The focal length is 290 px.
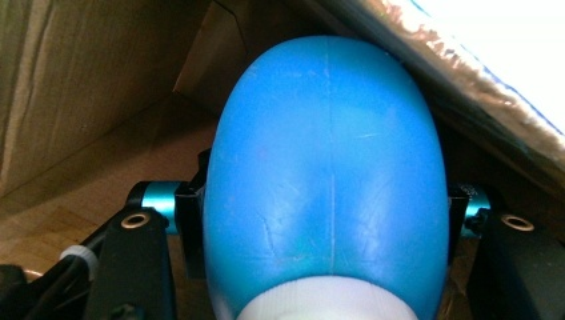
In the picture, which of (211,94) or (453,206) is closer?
(453,206)

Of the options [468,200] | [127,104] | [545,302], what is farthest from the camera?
[127,104]

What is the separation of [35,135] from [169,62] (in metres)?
0.100

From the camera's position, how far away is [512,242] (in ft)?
0.214

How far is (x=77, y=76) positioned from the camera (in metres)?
0.087

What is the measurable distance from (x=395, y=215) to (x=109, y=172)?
0.107 meters

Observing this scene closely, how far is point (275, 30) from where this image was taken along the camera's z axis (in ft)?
0.629

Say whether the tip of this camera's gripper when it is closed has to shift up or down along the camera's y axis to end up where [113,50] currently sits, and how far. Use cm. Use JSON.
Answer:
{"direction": "up", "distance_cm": 4.6}

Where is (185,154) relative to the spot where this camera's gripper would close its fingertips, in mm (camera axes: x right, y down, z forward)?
(-63, -11, 45)

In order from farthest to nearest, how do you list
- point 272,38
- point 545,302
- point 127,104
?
point 272,38
point 127,104
point 545,302

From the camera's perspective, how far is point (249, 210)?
6.4 cm

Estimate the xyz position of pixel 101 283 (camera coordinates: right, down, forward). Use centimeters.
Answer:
(-3.4, 2.3, 5.4)

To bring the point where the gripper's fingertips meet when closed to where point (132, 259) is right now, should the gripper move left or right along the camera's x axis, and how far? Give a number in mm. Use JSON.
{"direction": "left", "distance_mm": 41}

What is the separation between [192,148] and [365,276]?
5.16 inches

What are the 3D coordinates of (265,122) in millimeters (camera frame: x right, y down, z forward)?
(-4, -9, 68)

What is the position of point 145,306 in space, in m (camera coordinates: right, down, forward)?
(-0.024, 0.026, 0.050)

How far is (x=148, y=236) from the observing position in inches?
2.60

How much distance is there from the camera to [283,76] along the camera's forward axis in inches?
2.82

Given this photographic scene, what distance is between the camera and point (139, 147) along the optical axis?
137 mm

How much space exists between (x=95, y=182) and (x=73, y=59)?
0.046m

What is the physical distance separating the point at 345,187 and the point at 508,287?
0.038 meters

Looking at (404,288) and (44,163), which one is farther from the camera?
(44,163)

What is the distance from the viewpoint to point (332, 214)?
61 millimetres

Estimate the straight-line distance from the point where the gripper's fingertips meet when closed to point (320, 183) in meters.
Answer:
0.051

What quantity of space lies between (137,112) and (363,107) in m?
0.134

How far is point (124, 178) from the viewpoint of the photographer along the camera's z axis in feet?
0.386
